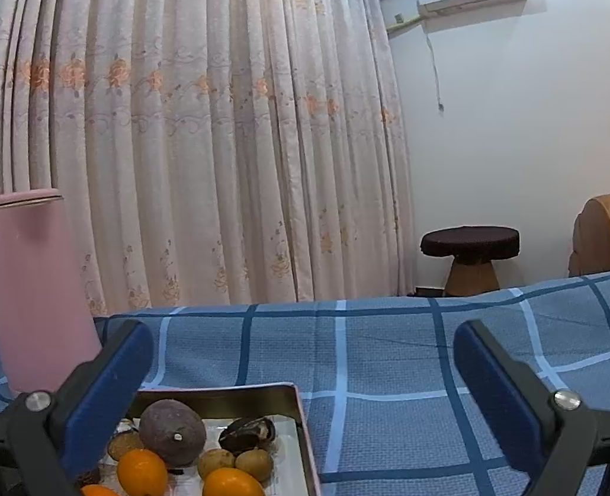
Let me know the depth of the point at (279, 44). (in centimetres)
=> About 147.4 centimetres from the camera.
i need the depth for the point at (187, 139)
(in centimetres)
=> 120.6 centimetres or so.
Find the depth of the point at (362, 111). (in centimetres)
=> The point at (362, 111) sits about 211.3 centimetres away.
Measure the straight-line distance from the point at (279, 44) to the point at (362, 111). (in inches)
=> 31.5 inches
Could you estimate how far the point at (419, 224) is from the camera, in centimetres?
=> About 263.1 centimetres from the camera.
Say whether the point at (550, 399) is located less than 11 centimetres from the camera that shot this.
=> Yes
